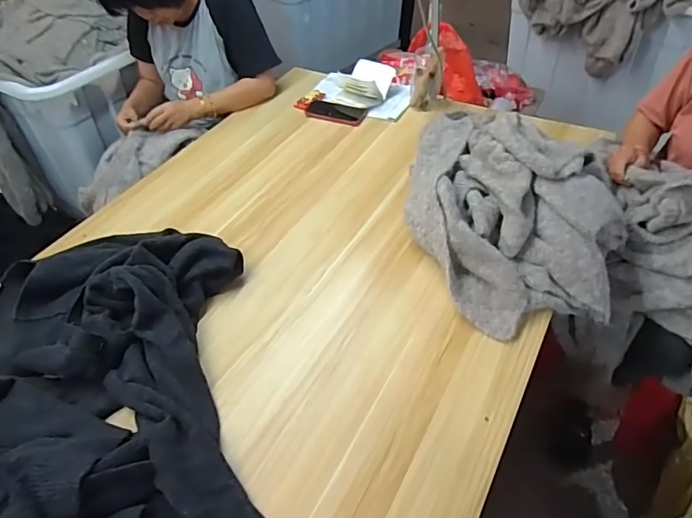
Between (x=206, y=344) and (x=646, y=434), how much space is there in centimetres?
121.7

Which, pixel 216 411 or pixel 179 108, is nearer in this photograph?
pixel 216 411

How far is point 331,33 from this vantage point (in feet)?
7.962

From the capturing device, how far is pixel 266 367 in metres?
0.838

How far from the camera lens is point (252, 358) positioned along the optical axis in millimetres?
852

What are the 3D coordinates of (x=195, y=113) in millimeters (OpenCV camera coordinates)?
(-421, -406, 1389)

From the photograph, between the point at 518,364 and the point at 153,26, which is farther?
the point at 153,26

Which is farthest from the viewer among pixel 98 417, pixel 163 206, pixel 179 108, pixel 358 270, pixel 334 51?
pixel 334 51

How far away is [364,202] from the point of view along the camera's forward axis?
1.125 meters

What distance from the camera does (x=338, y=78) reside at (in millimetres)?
1466

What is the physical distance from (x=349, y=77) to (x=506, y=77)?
0.603m

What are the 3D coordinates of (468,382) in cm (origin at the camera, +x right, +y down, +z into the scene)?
(19.6, 19.8, 79.7)

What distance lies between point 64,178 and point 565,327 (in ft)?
5.386

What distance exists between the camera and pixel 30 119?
155.5 cm

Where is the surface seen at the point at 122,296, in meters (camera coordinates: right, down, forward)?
(-0.381, 0.064, 0.849)

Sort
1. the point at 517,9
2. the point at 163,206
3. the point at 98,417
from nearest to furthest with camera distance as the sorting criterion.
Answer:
the point at 98,417 < the point at 163,206 < the point at 517,9

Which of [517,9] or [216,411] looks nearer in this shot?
[216,411]

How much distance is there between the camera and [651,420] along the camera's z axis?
4.456 feet

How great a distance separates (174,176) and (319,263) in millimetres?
497

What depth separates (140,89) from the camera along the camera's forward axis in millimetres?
1535

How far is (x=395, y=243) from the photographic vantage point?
1.021 meters

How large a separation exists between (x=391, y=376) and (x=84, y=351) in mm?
488

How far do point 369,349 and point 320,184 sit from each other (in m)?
0.488
